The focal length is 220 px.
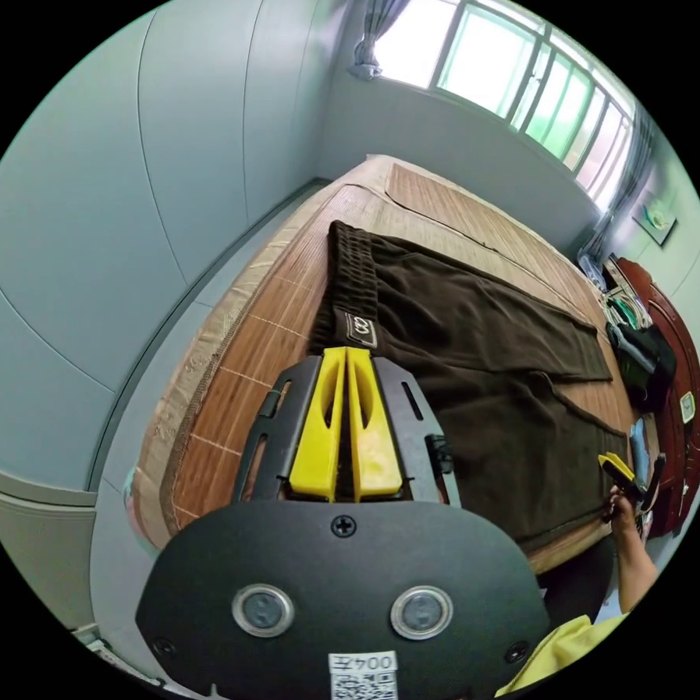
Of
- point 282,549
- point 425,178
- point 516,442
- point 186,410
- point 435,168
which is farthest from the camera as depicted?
point 435,168

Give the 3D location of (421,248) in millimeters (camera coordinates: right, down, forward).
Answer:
(165, -236, 467)

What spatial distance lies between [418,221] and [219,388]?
0.681m

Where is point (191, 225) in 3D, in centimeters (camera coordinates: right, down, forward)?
(-71.7, -57.3, 75.5)

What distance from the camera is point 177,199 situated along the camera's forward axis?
1.948 feet

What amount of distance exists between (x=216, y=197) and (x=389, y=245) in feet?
3.279

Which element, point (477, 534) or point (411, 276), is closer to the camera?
point (477, 534)

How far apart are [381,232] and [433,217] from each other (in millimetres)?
313

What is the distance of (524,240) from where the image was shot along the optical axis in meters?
0.918

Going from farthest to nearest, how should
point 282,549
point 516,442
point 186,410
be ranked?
point 516,442
point 186,410
point 282,549

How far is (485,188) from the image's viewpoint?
1557 millimetres

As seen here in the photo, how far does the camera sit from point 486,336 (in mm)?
372

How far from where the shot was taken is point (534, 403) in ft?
1.012

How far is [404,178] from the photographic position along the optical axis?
0.860 meters

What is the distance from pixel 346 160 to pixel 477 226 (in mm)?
1815

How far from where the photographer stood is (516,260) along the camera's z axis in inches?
26.99

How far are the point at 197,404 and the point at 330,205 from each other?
50.2 centimetres

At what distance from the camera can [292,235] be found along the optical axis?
37.3 centimetres

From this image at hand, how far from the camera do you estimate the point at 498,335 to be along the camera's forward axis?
38.3 centimetres

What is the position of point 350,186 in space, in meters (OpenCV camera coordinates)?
(0.005, -0.501, 0.567)

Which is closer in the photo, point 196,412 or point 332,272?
point 196,412

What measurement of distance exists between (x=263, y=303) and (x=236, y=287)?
0.052 metres
